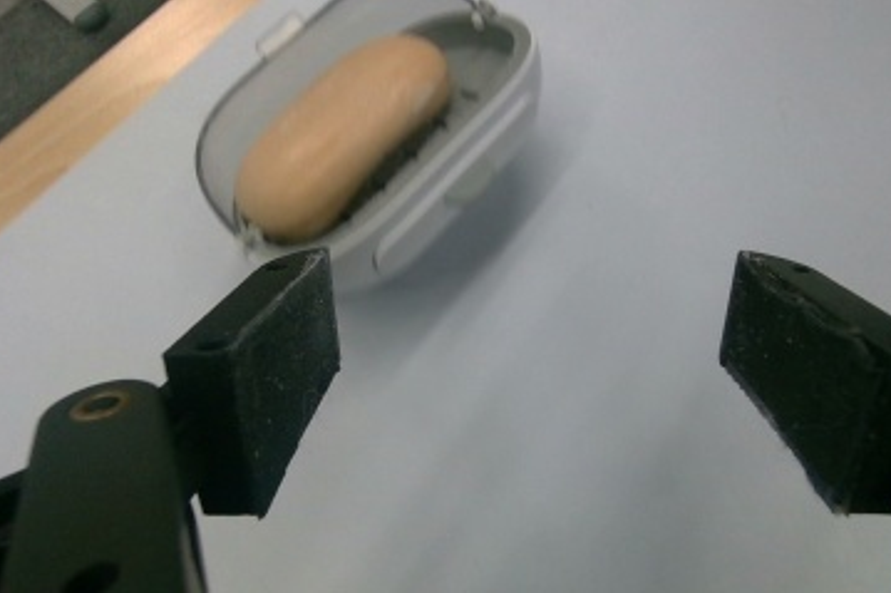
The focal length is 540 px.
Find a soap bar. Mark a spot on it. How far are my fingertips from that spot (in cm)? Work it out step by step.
Where the fingertips would meet: at (520, 272), depth ≈ 10.8 cm
Soap bar: at (378, 95), depth ≈ 18.0 cm
Forward = object depth − fingertip depth = 18.0 − 10.8 = 7.2 cm
Right of the fingertips ≈ -4.4 cm
Down from the fingertips ≈ -6.2 cm
Total distance = √(forward² + right² + down²) = √(7.2² + (-4.4)² + (-6.2)²) = 10.5 cm
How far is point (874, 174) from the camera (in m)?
0.229
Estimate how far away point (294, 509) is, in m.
0.197
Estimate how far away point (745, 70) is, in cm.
24.6
